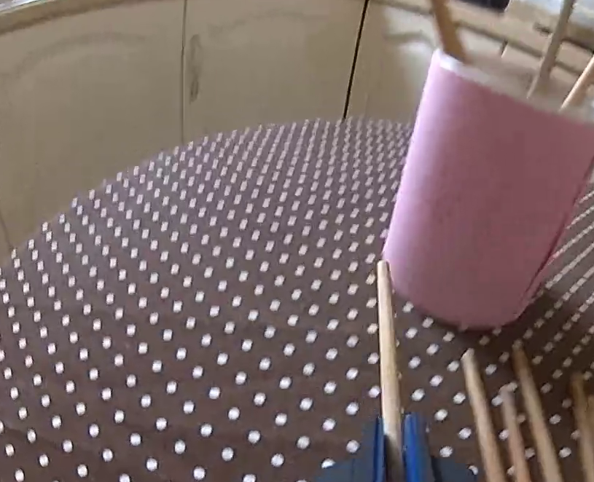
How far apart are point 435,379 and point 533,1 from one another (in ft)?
4.720

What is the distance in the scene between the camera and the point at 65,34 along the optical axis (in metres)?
0.683

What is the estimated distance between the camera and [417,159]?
17.3cm

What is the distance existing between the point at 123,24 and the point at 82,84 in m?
0.133

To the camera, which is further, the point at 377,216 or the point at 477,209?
the point at 377,216

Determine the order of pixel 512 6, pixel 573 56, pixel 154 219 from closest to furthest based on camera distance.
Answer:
pixel 154 219, pixel 573 56, pixel 512 6

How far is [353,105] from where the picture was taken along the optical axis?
1.124 m

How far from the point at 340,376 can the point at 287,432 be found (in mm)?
33

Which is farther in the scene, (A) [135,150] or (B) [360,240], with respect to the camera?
(A) [135,150]

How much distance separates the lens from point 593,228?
281 mm

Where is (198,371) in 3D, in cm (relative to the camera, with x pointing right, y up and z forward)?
(-3.9, -4.9, 16.6)

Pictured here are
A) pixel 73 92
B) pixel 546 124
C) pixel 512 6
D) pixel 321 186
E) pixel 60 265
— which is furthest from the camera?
pixel 512 6

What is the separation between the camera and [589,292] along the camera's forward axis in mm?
220

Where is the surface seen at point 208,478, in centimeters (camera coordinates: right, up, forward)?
(-3.2, -7.6, 13.0)

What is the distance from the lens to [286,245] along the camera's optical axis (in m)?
0.233

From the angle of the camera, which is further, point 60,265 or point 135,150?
point 135,150

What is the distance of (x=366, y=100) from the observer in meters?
1.072

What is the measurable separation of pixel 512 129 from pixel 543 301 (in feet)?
0.383

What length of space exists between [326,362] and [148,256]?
108 millimetres

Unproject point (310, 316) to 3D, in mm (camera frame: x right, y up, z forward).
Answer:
(6, -33, 193)

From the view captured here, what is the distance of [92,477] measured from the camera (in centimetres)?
12.6

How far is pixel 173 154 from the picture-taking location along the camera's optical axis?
0.310 m

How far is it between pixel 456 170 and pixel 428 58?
82.0 cm
